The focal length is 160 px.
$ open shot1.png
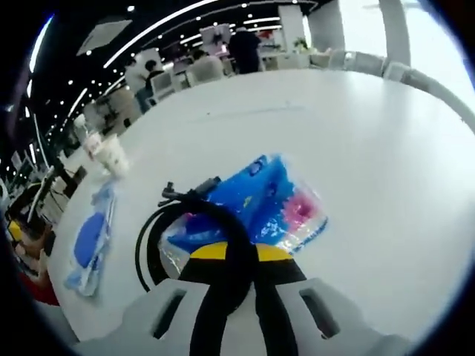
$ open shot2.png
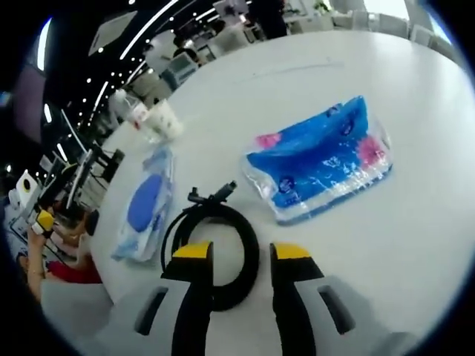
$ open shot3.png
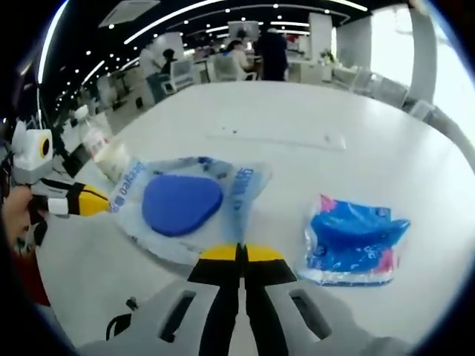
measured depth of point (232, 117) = 0.39 meters
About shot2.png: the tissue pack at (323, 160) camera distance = 0.13 meters
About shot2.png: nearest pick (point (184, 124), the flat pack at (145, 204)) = the flat pack at (145, 204)
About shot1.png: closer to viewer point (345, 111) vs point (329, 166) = point (329, 166)
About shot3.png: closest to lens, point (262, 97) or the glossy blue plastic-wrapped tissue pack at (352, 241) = the glossy blue plastic-wrapped tissue pack at (352, 241)
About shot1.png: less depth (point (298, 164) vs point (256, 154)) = point (298, 164)
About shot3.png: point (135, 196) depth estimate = 0.19 meters
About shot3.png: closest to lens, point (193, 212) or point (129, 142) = point (193, 212)
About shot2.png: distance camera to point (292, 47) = 0.39 meters
